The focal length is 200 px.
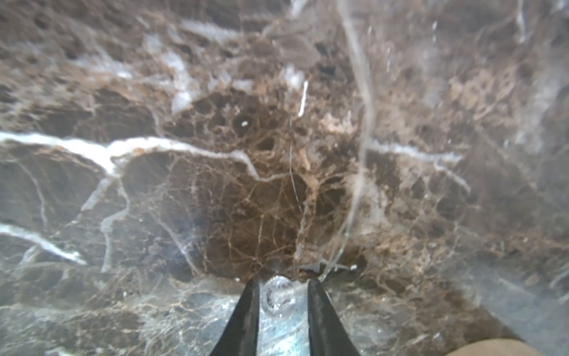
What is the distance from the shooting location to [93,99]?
73 millimetres

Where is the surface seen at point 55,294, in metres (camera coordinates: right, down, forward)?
(-0.103, 0.050, 0.090)

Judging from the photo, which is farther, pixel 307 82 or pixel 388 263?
pixel 388 263

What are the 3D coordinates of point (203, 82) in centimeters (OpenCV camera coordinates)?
(-3.0, -3.4, 7.5)

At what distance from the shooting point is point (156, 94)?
75mm

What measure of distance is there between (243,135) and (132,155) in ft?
0.145

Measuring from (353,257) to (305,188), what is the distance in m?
0.043

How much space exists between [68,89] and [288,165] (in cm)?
8.5

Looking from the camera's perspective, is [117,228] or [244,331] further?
[117,228]

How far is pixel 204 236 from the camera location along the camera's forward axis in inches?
3.54

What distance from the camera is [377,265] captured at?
0.336 feet

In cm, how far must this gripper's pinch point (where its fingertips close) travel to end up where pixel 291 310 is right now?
1.8

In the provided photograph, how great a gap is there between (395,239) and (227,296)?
0.088m

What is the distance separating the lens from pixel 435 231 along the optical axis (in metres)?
0.101

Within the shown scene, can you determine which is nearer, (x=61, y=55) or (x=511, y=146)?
(x=61, y=55)

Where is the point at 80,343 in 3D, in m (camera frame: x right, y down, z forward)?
(-0.099, 0.076, 0.097)

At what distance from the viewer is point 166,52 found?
7.2 cm

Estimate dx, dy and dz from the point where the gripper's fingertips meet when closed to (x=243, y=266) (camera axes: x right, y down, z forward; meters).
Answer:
(-0.018, -0.011, 0.000)

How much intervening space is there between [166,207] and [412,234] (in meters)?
0.117

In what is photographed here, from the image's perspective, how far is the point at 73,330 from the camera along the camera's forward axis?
0.095 m

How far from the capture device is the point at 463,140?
90mm

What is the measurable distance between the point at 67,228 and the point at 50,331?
2.09 inches

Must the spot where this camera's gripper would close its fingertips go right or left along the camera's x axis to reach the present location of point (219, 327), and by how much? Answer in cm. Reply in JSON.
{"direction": "left", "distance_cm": 3.2}

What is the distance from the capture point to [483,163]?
0.309ft

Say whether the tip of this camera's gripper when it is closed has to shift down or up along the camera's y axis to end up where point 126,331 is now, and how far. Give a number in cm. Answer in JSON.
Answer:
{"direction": "down", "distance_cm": 2.0}
